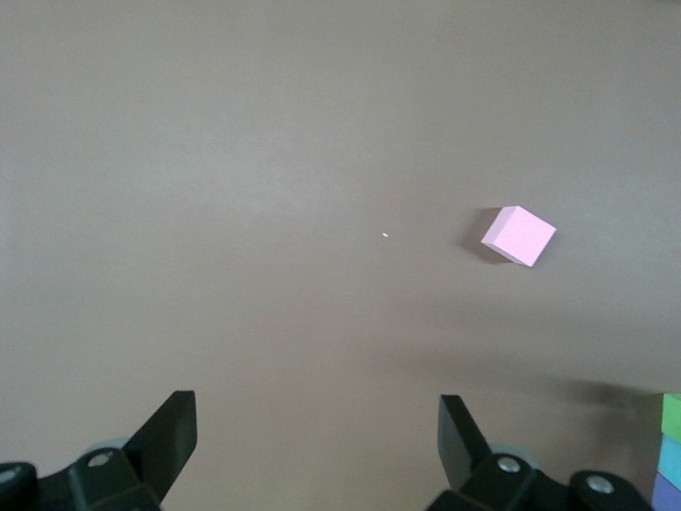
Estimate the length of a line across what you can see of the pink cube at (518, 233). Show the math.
Actual size ≈ 6.6 cm
Opposite edges: (505, 256), (531, 213)
Apparent size = sqrt((531 - 505)^2 + (256 - 213)^2) = 50 px
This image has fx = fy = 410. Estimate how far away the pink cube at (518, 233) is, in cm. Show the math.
Distance from the camera = focal length * actual size / apparent size = 410 * 6.6 / 50 = 54.1 cm
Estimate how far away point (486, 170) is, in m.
0.60
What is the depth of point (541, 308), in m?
0.61
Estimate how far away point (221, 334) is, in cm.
64.5
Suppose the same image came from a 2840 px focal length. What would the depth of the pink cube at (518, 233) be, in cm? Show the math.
Distance from the camera = focal length * actual size / apparent size = 2840 * 6.6 / 50 = 374.9 cm
